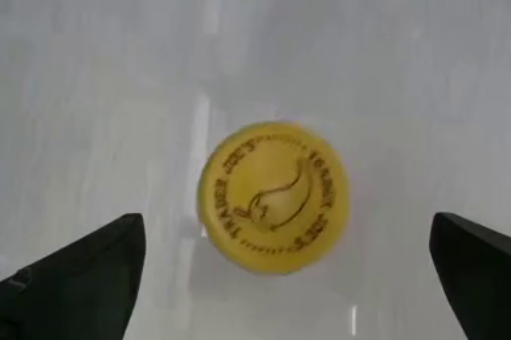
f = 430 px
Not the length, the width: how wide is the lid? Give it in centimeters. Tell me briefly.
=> My estimate is 4.6 centimeters.
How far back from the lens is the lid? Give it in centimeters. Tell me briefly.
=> Around 13.1 centimeters.
